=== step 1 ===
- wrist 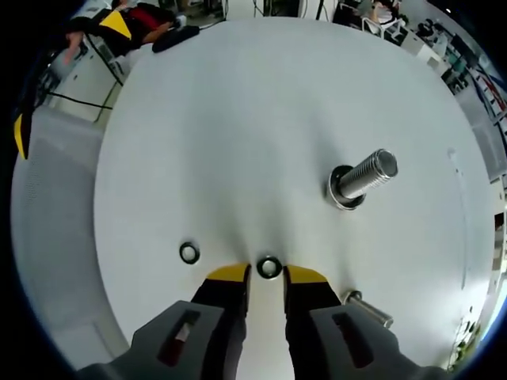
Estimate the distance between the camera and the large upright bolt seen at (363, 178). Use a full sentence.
From the viewpoint of this photo, the large upright bolt seen at (363, 178) is 0.089 m away.
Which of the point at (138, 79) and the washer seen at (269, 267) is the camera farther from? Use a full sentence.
Out of the point at (138, 79) and the washer seen at (269, 267), the one further from the camera is the point at (138, 79).
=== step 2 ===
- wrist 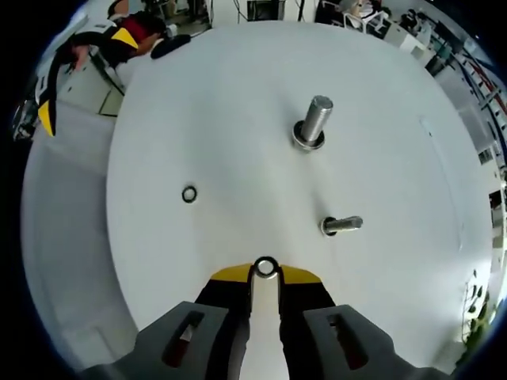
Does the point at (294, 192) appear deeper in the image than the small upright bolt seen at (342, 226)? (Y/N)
Y
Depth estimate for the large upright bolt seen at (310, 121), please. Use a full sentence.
Relative to the camera, the large upright bolt seen at (310, 121) sits at a depth of 0.138 m.
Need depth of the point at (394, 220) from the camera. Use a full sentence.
The depth of the point at (394, 220) is 0.158 m.
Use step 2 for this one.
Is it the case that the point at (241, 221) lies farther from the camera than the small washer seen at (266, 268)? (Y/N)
Y
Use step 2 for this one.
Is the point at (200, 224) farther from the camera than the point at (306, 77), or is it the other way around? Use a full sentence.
Comparing the point at (200, 224) with the point at (306, 77), the object at greater depth is the point at (306, 77).
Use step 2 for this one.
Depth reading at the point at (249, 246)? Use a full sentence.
The range from the camera to the point at (249, 246) is 0.155 m.
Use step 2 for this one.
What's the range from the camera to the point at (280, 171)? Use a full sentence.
The photo places the point at (280, 171) at a depth of 0.173 m.
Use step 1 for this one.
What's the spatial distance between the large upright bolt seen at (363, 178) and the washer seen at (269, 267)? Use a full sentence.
Going straight from the large upright bolt seen at (363, 178) to the washer seen at (269, 267) covers 0.094 m.
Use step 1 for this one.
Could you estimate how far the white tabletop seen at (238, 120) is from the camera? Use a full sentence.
Relative to the camera, the white tabletop seen at (238, 120) sits at a depth of 0.156 m.
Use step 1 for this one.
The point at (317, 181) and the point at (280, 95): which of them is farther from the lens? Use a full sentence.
Between the point at (280, 95) and the point at (317, 181), the one that lies farther from the camera is the point at (280, 95).
